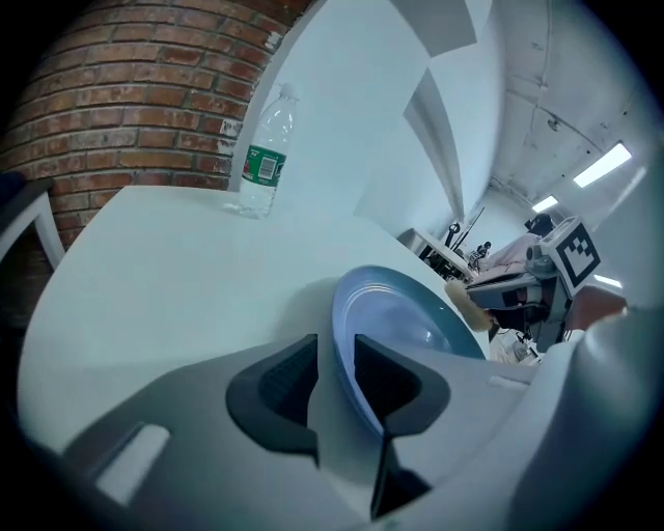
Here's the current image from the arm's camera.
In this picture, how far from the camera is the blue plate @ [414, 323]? 18.9 centimeters
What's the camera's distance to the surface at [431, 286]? 37.3 centimeters
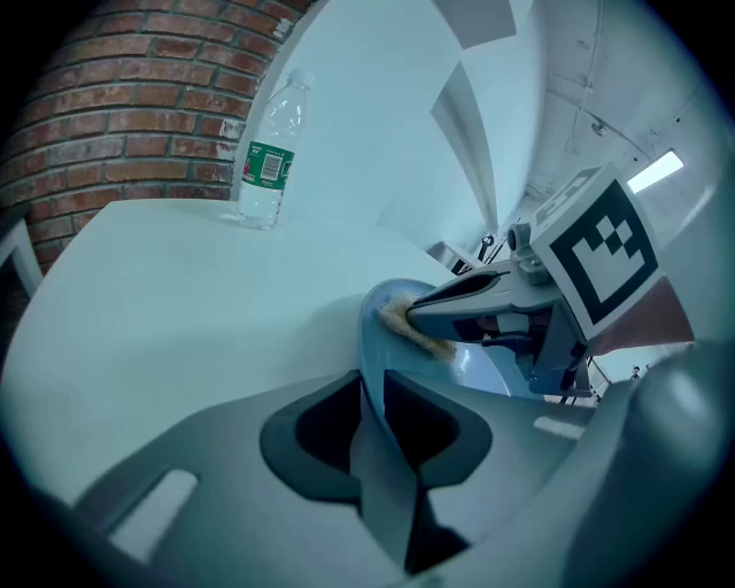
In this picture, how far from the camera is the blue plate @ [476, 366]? 18.7 centimeters
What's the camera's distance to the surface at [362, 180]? 43.1 centimeters
